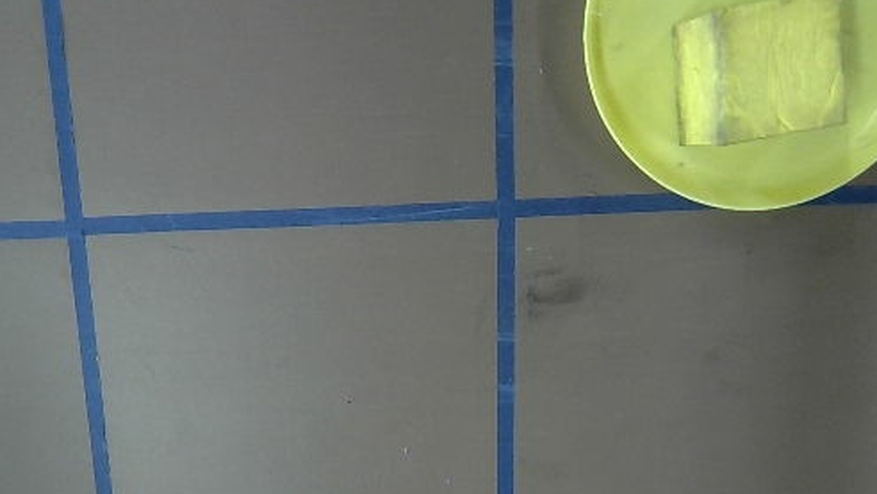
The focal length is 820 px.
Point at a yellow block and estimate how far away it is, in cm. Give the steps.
Pixel: (760, 68)
Opposite edges: (749, 3), (771, 137)
Size in pixels = √((771 - 749)² + (137 - 3)²) = 136 px
Real size ≈ 6.2 cm
Distance = focal length × real size / size in pixels = 820 × 6.2 / 136 = 37.4 cm
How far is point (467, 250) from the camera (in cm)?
46.6
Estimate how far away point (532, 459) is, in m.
0.493
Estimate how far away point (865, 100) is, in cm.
43.7
